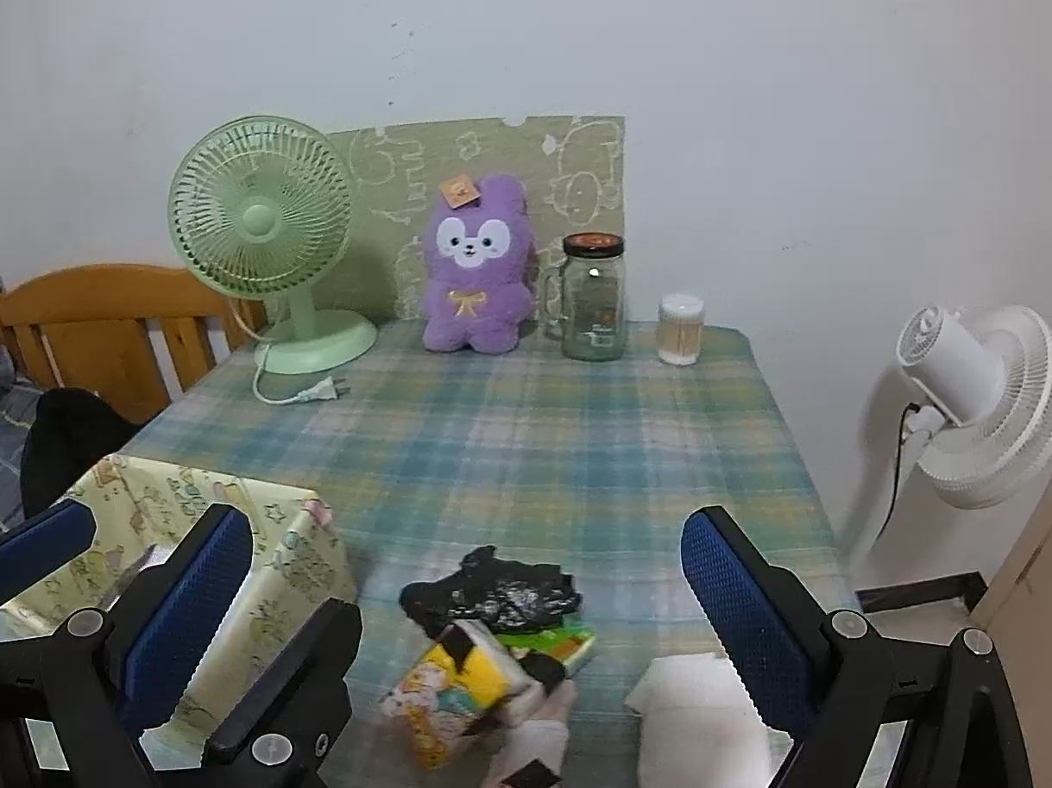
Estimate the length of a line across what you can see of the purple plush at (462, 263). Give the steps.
Physical size ≈ 12.3 cm
Opposite edges: (426, 264), (527, 263)
Size in pixels = √((527 - 426)² + (264 - 263)²) = 101 px
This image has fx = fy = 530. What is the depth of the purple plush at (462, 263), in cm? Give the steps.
Distance from the camera = focal length · physical size / size in pixels = 530 · 12.3 / 101 = 64.5 cm
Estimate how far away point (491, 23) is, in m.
0.567
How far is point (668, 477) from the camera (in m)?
0.418
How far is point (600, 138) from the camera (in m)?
0.608
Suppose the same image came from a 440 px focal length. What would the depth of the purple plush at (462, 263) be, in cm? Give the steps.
Distance from the camera = focal length · physical size / size in pixels = 440 · 12.3 / 101 = 53.6 cm
